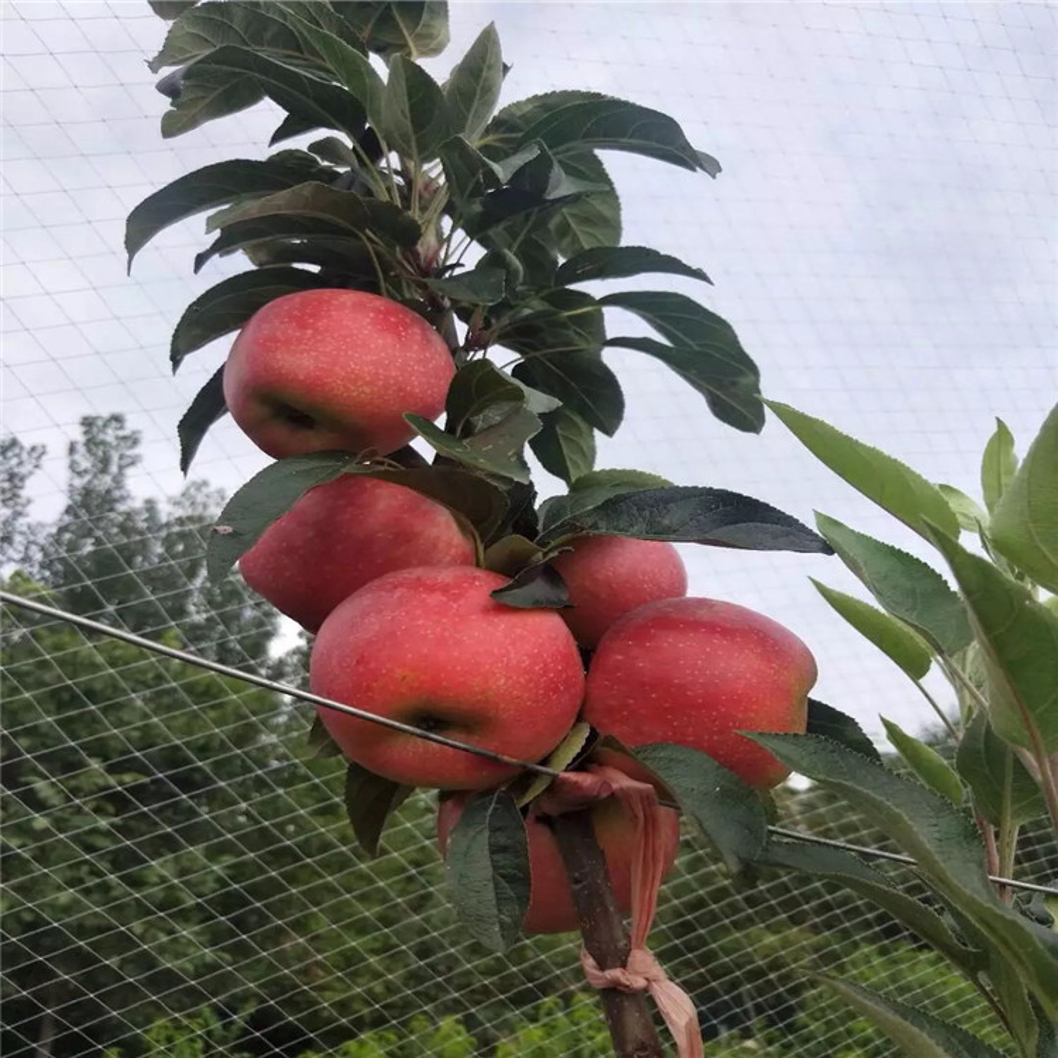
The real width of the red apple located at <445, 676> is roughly 0.081 m.
